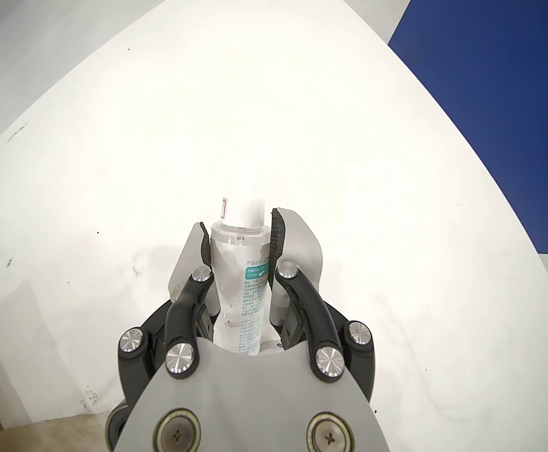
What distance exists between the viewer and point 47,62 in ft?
3.414

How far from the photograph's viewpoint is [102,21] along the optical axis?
101.1cm

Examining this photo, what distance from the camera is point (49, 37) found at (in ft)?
3.463

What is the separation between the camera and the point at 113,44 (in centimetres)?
21.1

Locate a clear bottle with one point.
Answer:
(242, 274)

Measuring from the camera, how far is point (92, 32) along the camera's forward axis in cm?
101.3

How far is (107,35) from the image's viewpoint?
0.998m
